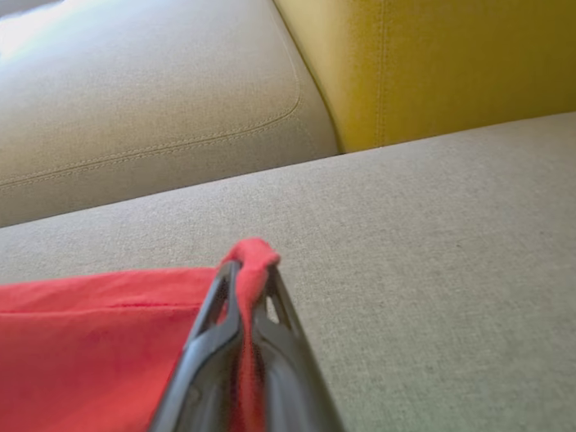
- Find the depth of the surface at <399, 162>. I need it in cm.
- 27.8 centimeters.
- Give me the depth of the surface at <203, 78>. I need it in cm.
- Maybe 46.8 centimeters.
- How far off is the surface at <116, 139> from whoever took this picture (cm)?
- Roughly 41.6 centimeters from the viewpoint.
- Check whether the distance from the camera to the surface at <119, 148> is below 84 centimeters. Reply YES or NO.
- YES
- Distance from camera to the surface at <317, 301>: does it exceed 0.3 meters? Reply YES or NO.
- NO
